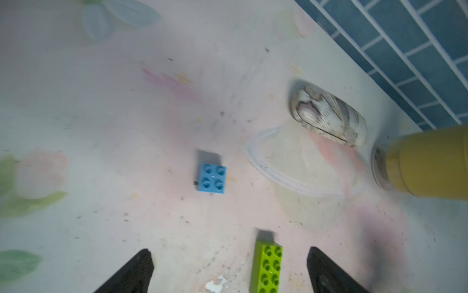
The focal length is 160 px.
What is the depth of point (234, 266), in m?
0.219
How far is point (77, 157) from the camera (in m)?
0.172
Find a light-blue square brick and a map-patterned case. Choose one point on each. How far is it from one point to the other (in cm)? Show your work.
Light-blue square brick: pixel (211, 178), depth ≈ 20.2 cm
Map-patterned case: pixel (329, 116), depth ≈ 25.7 cm
Gap across the image ≈ 19.7 cm
Depth gap = 25.7 - 20.2 = 5.5 cm
Distance = √(gap across the image² + depth gap²) = √(19.7² + 5.5²) = 20.5 cm
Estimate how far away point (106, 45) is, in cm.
19.3
